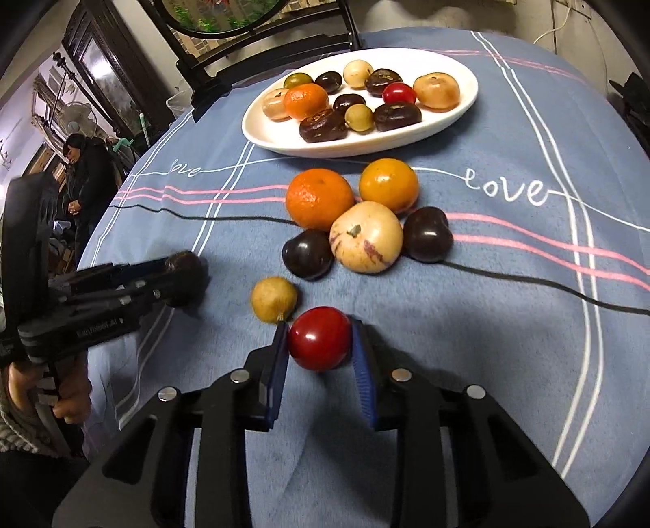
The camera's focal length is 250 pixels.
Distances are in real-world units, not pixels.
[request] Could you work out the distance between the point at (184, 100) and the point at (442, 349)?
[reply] about 51.0 inches
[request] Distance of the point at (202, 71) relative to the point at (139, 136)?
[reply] about 54.6 inches
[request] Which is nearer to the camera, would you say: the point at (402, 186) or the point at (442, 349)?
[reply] the point at (442, 349)
